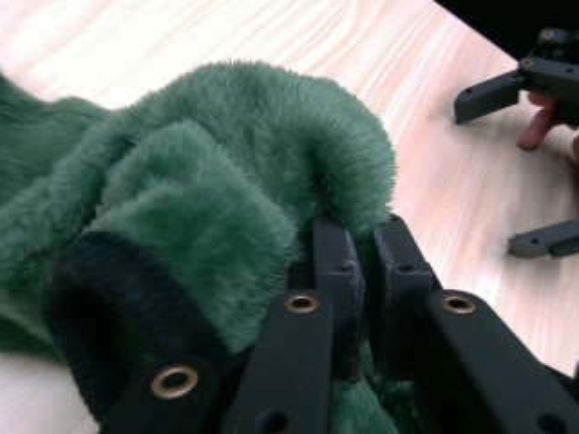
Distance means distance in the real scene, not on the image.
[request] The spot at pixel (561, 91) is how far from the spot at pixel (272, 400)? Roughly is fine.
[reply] 247mm
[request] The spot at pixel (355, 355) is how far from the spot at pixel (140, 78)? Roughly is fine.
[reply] 167mm
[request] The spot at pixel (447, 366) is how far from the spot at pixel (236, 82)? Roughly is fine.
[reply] 84mm
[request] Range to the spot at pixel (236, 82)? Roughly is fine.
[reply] 105mm
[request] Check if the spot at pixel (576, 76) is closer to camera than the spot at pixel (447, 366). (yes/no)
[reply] no
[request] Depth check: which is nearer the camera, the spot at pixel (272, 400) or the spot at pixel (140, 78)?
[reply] the spot at pixel (272, 400)
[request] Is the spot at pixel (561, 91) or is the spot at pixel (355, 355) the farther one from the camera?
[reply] the spot at pixel (561, 91)
